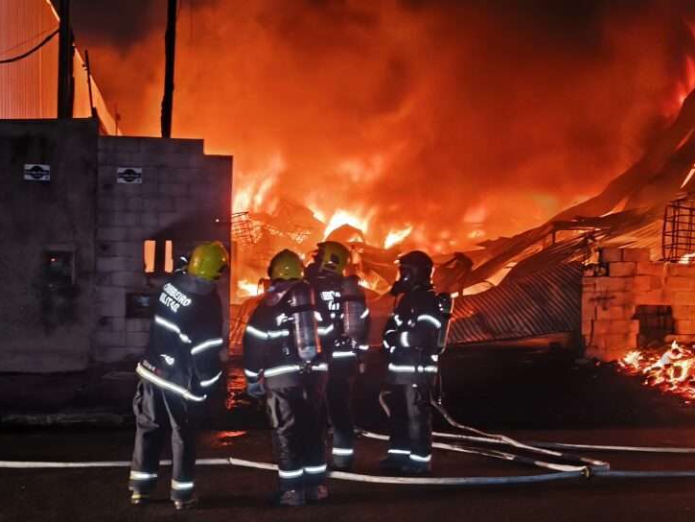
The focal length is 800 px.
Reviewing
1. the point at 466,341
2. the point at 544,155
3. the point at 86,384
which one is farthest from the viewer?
the point at 544,155

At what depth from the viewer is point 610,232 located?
1670 cm

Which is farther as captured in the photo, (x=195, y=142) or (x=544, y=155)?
(x=544, y=155)

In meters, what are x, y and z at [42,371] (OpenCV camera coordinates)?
(-4.72, 1.71, 12.43)

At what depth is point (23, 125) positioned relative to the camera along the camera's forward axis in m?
12.5

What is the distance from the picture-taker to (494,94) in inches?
1068

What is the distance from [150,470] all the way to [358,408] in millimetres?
4395

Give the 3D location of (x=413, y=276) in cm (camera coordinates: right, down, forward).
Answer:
(53, 13, 635)

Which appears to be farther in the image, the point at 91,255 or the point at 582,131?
the point at 582,131

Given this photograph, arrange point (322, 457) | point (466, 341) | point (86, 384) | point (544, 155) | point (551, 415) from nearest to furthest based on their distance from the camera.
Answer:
1. point (322, 457)
2. point (551, 415)
3. point (86, 384)
4. point (466, 341)
5. point (544, 155)

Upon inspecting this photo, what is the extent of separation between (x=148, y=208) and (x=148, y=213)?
77 millimetres

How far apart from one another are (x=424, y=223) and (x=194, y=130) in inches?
358

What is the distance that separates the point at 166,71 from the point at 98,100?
21.8m

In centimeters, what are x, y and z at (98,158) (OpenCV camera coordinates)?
(-395, -162, 1272)

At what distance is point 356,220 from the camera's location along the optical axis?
83.0 ft

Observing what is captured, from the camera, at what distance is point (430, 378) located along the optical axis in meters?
6.33

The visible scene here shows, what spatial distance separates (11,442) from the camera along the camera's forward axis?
749 centimetres

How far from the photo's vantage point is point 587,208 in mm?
21490

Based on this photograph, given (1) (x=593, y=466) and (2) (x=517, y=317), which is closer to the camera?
(1) (x=593, y=466)

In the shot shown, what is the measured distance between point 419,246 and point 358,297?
17179 mm

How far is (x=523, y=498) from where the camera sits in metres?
5.58

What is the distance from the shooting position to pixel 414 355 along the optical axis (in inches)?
248

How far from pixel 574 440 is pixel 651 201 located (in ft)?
40.0
